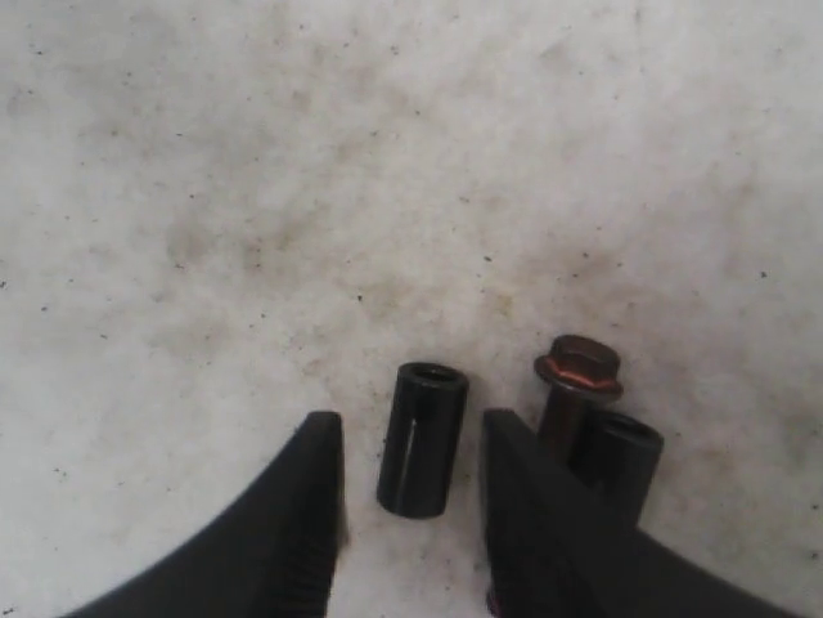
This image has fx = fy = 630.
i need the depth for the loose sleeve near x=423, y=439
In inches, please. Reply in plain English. The loose sleeve near x=423, y=439 has a depth from the camera of 5.8 in.
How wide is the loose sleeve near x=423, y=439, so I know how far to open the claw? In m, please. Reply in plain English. Edge to edge, the loose sleeve near x=423, y=439 spans 0.017 m.
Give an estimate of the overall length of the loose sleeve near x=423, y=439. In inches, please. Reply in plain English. The real-world length of the loose sleeve near x=423, y=439 comes to approximately 1.4 in.
